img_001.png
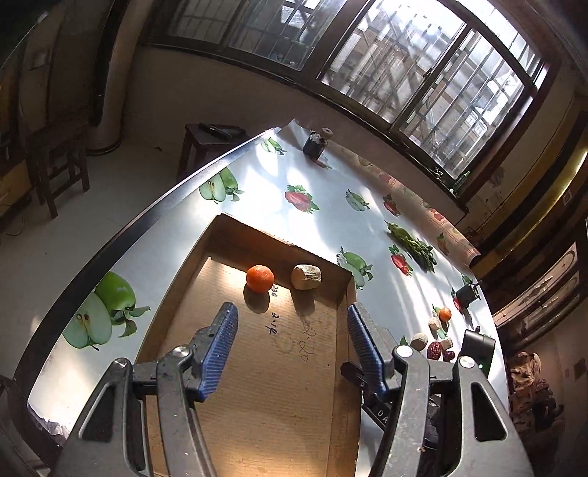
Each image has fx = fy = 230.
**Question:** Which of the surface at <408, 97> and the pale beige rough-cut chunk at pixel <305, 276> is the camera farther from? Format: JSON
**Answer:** {"estimate": "surface at <408, 97>"}

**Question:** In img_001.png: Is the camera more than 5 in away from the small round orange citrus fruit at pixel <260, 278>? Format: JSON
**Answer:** {"estimate": true}

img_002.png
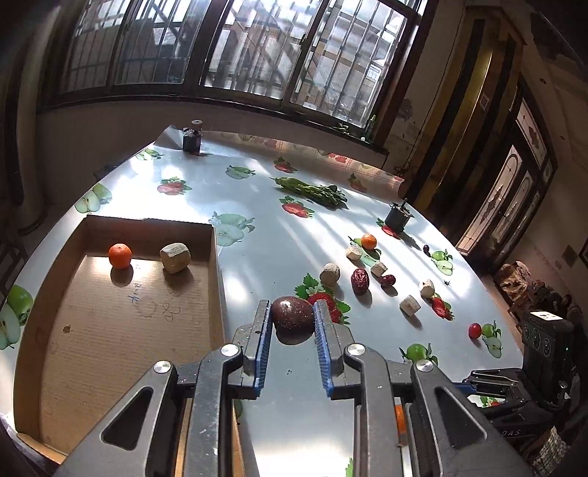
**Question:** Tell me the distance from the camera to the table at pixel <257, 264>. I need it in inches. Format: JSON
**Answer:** {"estimate_in": 12.2}

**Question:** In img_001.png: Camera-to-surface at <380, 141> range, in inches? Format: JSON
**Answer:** {"estimate_in": 44.5}

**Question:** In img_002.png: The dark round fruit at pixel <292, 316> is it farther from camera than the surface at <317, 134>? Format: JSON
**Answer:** {"estimate": false}

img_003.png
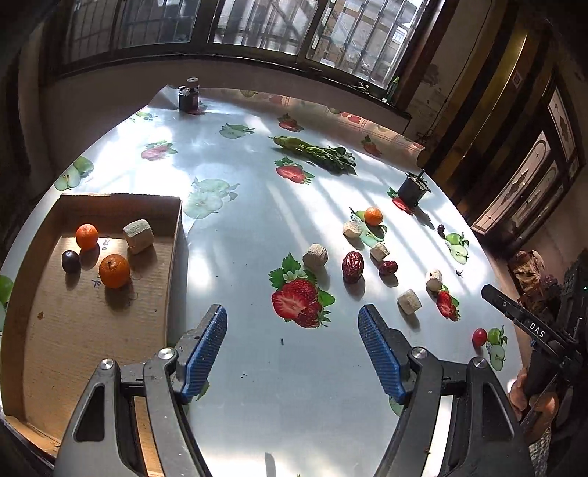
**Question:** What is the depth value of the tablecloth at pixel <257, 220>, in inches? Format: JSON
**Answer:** {"estimate_in": 11.9}

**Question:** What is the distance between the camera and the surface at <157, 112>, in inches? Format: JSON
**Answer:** {"estimate_in": 17.4}

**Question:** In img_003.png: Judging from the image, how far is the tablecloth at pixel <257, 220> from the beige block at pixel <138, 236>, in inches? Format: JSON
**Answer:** {"estimate_in": 6.2}

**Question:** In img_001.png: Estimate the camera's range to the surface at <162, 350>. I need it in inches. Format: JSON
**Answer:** {"estimate_in": 6.7}

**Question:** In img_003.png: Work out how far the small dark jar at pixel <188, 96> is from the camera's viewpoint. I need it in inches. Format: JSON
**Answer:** {"estimate_in": 17.8}

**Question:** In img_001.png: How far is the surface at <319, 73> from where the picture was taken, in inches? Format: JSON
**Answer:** {"estimate_in": 41.9}

